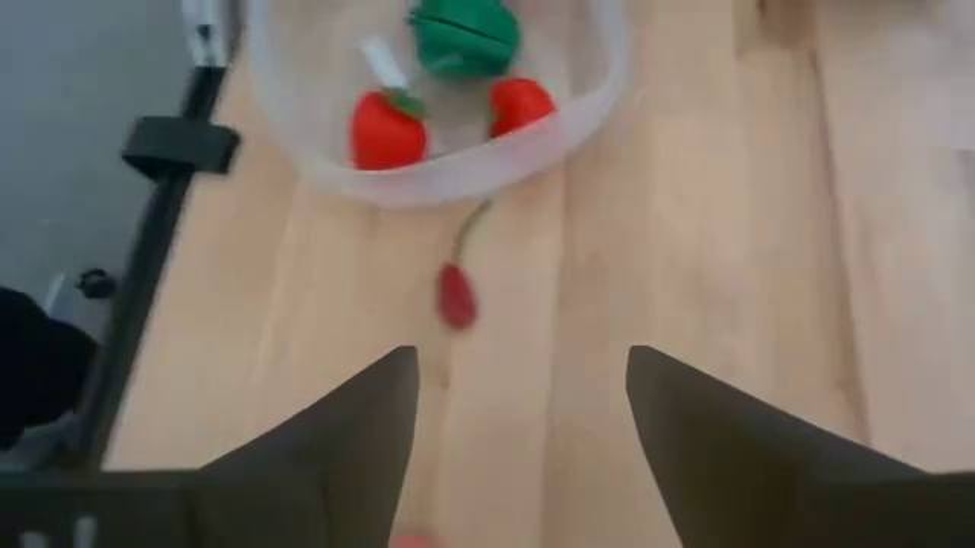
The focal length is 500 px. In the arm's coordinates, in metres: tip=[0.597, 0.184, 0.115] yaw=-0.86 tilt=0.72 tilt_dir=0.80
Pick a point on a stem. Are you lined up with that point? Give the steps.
Stem: pixel (463, 235)
Going straight down, the gripper lands at: (525, 411)
Offset right in the image ≈ -0.028 m
Offset up in the image ≈ 0.084 m
Image right, in the arm's axes = (cos(yaw), sin(yaw)) = (cos(-0.86), sin(-0.86)) = (0.652, -0.758)
Image up, in the arm's axes = (-sin(yaw), cos(yaw)) = (0.758, 0.652)
Move = offset right * image right + offset up * image up = -0.028 * (0.652, -0.758) + 0.084 * (0.758, 0.652) = (0.045, 0.076) m
Target = tip + move = (0.597, 0.184) + (0.045, 0.076) = (0.642, 0.260) m
Length of the move = sqrt(0.045^2 + 0.076^2) = 0.088 m
Lined up (within 0.02 m)? 0.088 >= 0.02, so no
